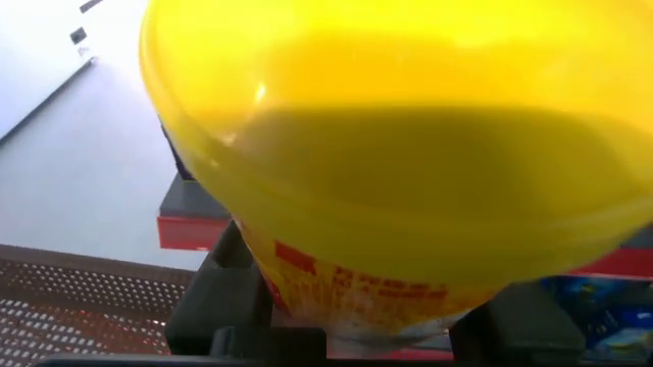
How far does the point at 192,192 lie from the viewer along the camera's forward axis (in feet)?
1.28

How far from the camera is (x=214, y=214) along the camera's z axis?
37.3 cm
